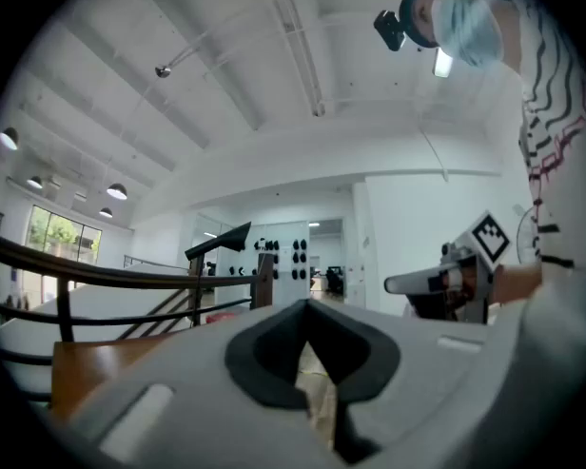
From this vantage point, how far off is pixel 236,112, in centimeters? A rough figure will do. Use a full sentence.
Looking through the camera, pixel 236,112 is about 212 centimeters away.
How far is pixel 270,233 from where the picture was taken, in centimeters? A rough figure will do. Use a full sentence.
The distance from the camera to pixel 270,233 is 419 centimeters.
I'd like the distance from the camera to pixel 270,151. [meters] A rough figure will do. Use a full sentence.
Pixel 270,151 is at a depth of 2.19 meters.
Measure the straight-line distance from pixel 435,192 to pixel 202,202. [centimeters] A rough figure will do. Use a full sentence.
The Euclidean distance from pixel 435,192 to pixel 202,202 measures 372 centimeters.
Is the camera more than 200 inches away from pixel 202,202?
No
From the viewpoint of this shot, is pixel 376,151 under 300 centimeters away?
Yes
